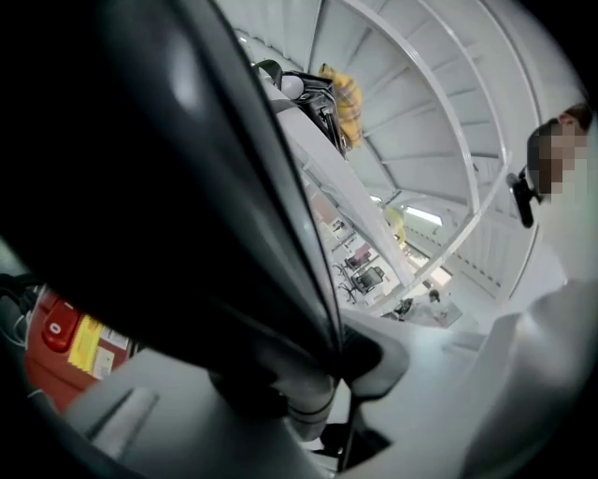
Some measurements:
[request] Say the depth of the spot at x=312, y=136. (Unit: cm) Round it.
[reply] Close to 24 centimeters.
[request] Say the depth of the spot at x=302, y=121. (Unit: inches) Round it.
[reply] It's 9 inches away.
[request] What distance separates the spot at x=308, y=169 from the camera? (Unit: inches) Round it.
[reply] Estimated at 31 inches.
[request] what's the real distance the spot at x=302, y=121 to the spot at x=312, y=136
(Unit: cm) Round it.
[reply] 4 centimeters
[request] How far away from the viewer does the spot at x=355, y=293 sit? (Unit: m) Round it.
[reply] Roughly 3.50 meters.
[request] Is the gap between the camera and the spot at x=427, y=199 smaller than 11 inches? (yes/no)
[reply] no
